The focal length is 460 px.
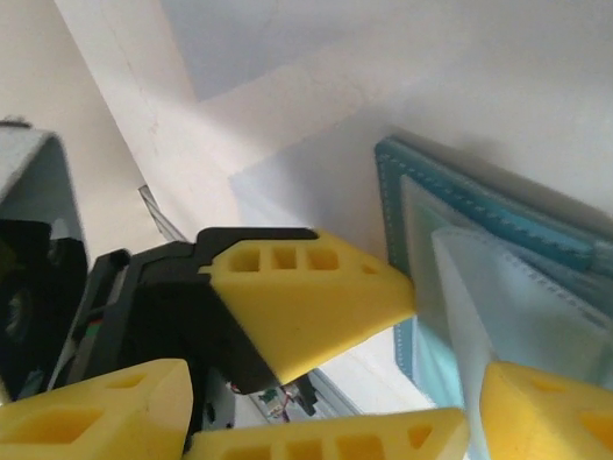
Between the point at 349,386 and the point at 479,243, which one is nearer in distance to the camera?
the point at 479,243

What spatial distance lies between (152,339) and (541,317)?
0.10 m

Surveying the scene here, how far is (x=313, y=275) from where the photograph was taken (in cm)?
13.6

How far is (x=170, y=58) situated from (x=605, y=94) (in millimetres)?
219

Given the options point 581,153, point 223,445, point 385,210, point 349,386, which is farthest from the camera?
point 349,386

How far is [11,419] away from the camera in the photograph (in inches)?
2.73

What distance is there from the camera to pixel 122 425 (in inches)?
2.68

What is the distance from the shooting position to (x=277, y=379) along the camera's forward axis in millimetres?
161

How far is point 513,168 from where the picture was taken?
0.09 metres

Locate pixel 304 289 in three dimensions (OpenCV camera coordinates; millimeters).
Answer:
(-1, 17, 134)

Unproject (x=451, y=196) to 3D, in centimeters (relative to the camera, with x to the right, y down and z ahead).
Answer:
(3.3, -0.8, 10.3)

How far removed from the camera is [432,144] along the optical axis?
0.10m

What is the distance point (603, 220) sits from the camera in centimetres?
7.7

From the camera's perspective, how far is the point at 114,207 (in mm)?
639

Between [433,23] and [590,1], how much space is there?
3.0 cm

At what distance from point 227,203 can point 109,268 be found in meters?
0.14

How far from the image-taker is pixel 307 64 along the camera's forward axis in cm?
13.1

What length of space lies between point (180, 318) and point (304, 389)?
9.54 inches

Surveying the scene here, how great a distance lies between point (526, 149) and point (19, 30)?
58.6 cm

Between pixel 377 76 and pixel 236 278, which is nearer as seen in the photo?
pixel 377 76

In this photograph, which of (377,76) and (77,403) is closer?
(77,403)

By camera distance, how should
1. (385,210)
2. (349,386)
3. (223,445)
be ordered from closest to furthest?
(223,445) < (385,210) < (349,386)

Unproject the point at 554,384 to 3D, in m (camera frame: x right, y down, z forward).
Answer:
(0.043, 0.027, 0.077)
